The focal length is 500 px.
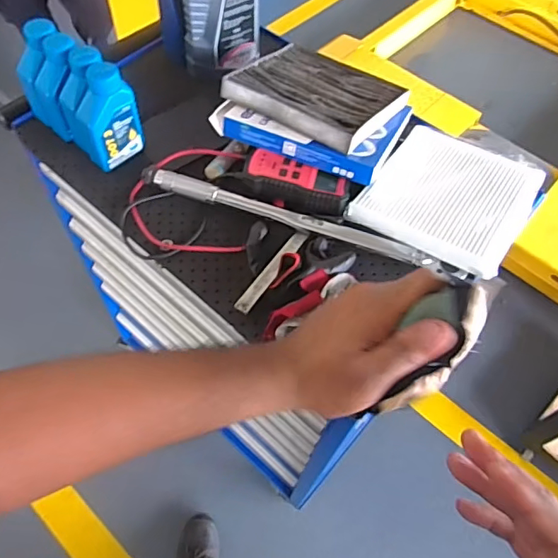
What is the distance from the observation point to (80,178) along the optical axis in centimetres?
73.3

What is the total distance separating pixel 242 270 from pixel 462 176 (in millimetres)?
334

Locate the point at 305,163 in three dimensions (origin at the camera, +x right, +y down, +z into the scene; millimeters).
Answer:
(36, -161, 698)

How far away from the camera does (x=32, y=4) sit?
1891 millimetres

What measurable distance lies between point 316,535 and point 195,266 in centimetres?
110.8

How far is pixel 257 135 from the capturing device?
70.9 cm

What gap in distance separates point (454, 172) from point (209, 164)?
35.2 centimetres

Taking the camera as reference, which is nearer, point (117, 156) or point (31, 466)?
point (31, 466)

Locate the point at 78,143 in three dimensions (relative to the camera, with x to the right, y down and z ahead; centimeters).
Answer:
(-30.8, -20.7, 76.4)

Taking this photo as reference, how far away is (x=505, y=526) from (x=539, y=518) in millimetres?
76

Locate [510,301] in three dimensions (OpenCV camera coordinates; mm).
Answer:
(837, 82, 1832)

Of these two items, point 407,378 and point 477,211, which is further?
point 477,211

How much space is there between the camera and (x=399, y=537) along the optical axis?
4.553 ft

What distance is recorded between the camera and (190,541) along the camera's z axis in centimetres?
129.7

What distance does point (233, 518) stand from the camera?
1435 millimetres

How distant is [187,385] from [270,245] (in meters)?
0.363

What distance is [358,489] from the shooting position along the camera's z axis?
4.726 ft

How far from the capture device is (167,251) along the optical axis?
2.188 ft

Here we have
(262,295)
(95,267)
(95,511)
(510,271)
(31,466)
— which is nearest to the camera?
(31,466)

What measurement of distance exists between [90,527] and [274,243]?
1.135m

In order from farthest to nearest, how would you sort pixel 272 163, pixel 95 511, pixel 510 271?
1. pixel 510 271
2. pixel 95 511
3. pixel 272 163

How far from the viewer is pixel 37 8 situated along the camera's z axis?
190.6cm

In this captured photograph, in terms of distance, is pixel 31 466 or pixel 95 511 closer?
pixel 31 466
